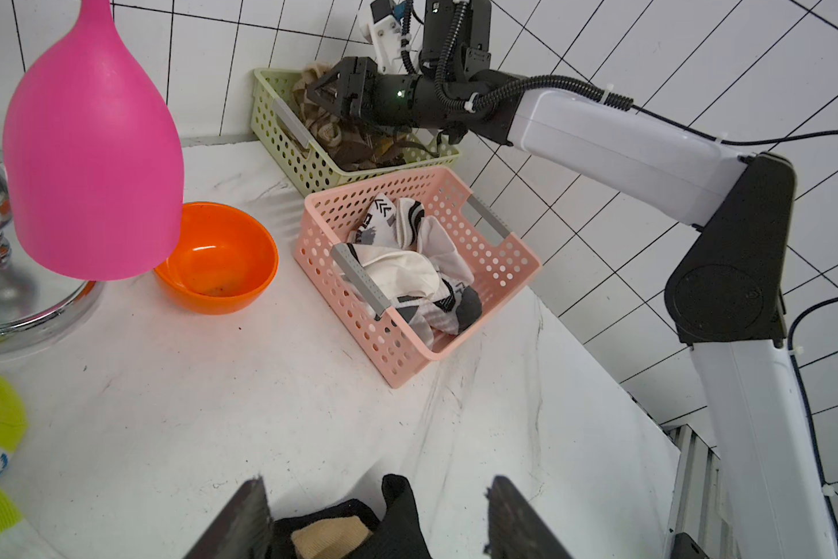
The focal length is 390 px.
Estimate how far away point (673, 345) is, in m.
0.59
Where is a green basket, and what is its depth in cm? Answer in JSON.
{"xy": [308, 165], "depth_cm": 50.2}
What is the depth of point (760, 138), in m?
0.47
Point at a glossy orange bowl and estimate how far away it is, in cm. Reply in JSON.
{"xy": [216, 274], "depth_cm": 38.5}
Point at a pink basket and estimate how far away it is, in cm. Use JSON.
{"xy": [503, 266], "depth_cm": 57.0}
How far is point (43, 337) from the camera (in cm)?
29.4
